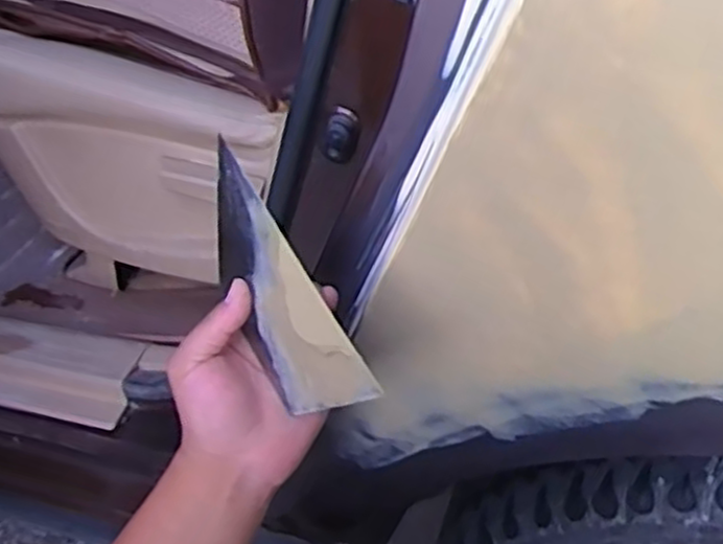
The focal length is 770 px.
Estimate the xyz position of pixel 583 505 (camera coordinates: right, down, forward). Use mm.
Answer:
(165, 173, 573)

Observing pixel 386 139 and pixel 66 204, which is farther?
pixel 66 204

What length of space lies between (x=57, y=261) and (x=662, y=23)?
3.224ft

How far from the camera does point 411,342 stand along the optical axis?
0.483 m

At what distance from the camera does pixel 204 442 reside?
462 millimetres

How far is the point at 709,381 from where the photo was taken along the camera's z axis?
0.406m

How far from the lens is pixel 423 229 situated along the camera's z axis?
0.432 meters

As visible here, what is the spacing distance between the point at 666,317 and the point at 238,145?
1.664 feet

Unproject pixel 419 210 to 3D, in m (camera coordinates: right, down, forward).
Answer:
(0.032, -0.034, 0.428)

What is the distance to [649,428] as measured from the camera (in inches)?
17.83

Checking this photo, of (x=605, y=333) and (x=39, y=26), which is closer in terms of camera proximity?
(x=605, y=333)

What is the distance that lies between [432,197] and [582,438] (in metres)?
0.181

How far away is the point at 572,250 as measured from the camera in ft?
1.319

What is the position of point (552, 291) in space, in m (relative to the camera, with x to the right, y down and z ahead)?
(0.104, 0.011, 0.420)

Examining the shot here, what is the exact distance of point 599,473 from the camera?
0.572 m

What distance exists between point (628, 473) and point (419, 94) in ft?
1.050

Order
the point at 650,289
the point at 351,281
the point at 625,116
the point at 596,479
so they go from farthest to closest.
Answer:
1. the point at 596,479
2. the point at 351,281
3. the point at 650,289
4. the point at 625,116

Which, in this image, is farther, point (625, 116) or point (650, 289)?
point (650, 289)

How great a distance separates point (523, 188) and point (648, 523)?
29.3 cm

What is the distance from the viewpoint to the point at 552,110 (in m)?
0.365

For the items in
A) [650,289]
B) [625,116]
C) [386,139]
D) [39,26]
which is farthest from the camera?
[39,26]

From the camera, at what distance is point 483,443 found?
0.499 m

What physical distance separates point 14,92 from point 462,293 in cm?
63.1
